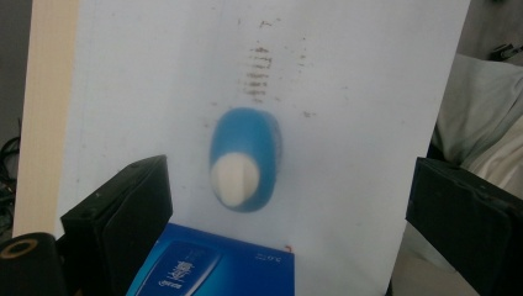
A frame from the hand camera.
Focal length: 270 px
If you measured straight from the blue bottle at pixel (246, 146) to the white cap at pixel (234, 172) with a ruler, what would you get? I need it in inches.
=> 0.9 in
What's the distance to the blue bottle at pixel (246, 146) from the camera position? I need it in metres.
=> 0.193 m
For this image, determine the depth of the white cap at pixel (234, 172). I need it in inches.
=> 7.0 in
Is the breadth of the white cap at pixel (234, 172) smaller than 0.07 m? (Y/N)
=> Y
